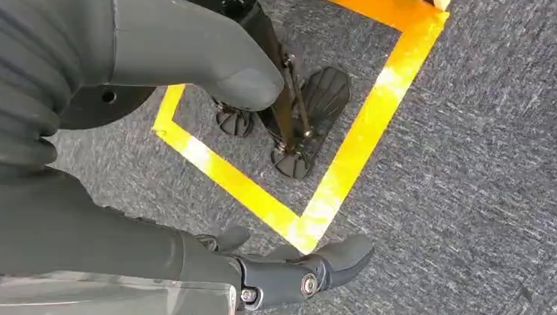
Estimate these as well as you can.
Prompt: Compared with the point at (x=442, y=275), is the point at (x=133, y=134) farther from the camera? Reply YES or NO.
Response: YES

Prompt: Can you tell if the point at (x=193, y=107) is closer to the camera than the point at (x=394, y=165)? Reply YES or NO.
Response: NO

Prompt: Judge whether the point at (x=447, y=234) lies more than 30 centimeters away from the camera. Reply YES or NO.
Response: YES

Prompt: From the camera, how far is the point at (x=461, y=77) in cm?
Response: 56.9 centimeters

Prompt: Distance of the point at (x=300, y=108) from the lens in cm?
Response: 63.0 centimeters

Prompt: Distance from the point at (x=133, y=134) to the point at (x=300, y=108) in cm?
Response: 61.7 centimeters

